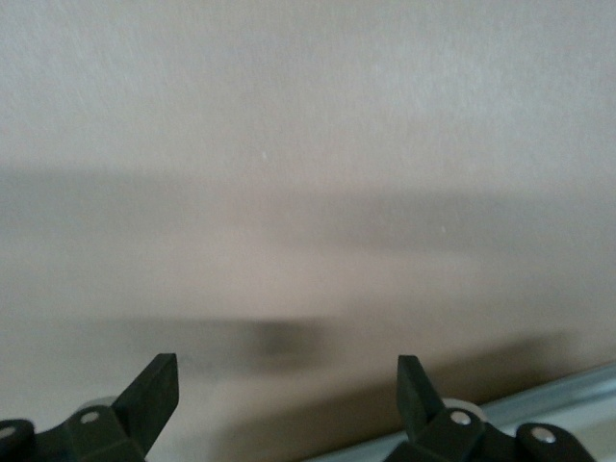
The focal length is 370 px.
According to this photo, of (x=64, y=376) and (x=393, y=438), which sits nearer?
(x=64, y=376)

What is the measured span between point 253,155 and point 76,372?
14.1 cm

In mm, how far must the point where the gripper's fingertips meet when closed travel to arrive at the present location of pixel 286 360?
35

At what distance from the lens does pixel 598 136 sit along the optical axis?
187 millimetres

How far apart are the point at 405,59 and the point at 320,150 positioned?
55 millimetres

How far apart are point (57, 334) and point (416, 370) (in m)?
0.167

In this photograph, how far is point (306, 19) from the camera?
156 mm

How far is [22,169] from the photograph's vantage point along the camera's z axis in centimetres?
15.8

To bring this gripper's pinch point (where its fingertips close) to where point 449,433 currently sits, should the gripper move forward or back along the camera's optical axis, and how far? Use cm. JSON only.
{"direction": "back", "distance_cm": 6.6}

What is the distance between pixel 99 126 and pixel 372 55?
0.121 meters

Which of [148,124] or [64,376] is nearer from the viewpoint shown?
[148,124]

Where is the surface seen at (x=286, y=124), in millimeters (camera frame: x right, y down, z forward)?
(-11, -49, 167)

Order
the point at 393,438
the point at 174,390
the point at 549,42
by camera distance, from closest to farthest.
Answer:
the point at 174,390
the point at 549,42
the point at 393,438

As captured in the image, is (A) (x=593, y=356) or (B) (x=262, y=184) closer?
(B) (x=262, y=184)

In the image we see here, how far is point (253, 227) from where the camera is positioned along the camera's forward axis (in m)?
0.178

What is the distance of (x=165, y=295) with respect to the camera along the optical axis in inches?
7.13

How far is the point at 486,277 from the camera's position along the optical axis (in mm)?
201

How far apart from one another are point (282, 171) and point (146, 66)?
0.071 m

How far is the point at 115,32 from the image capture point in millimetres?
148

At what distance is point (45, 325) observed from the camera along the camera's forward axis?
6.97 inches

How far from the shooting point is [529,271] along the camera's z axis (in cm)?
20.4

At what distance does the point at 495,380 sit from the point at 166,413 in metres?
0.184

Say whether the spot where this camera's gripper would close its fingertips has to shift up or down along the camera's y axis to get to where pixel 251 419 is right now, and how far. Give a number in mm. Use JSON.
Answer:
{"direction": "down", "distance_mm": 40}

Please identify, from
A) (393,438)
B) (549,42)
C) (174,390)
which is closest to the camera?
(174,390)

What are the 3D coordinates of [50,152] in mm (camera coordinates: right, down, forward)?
(-111, -35, 157)

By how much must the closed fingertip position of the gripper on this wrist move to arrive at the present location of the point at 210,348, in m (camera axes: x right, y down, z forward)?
(-0.042, -0.004, 0.027)

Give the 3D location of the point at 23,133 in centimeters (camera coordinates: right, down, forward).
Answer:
(-12.0, -4.2, 15.4)
